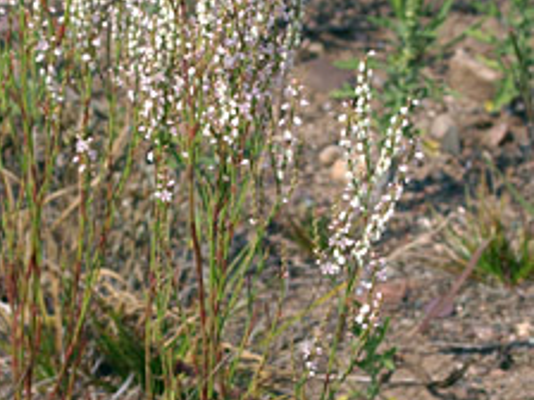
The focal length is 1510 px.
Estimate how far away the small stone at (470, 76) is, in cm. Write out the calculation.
Opposite edges: (448, 61), (498, 89)
True size ≈ 15.5 cm
Size in the image = √((498 − 448)² + (89 − 61)²) = 57 px
Depth = focal length × true size / size in the image = 1510 × 15.5 / 57 = 410.6 cm
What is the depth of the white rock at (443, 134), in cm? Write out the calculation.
Opposite edges: (446, 112), (446, 154)
True size ≈ 11.3 cm
Size in the image = 154 − 112 = 42 px
Depth = focal length × true size / size in the image = 1510 × 11.3 / 42 = 406.3 cm
